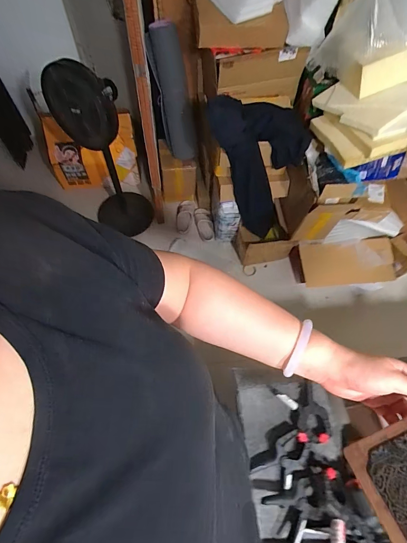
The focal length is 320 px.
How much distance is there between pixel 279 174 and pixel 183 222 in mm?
669

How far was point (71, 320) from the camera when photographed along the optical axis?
8.88 inches

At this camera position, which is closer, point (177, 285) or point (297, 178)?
point (177, 285)

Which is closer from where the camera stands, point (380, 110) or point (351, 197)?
point (380, 110)

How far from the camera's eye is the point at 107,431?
0.219 m

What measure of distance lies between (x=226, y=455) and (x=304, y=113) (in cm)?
152.1

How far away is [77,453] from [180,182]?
6.228 ft

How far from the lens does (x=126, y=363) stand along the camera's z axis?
0.243 m

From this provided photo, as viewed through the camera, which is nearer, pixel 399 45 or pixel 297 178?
pixel 399 45

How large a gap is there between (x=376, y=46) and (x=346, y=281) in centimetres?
118.6

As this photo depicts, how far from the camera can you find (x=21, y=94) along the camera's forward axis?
199.9 cm

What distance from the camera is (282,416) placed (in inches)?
32.11

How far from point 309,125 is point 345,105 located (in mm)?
179

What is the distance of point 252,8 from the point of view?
1.319m

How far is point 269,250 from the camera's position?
1766 mm

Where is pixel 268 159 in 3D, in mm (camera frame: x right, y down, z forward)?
(316, -546, 1563)

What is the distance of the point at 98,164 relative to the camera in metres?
2.001

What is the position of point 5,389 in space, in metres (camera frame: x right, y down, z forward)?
(-0.118, 0.070, 0.184)

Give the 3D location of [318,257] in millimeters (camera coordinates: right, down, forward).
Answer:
(708, -86, 1955)

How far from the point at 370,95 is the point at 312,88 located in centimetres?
30.0

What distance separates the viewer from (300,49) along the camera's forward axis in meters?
1.361

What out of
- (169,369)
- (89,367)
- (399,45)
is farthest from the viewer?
(399,45)

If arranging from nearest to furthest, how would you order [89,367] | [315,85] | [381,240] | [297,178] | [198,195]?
[89,367]
[315,85]
[297,178]
[381,240]
[198,195]
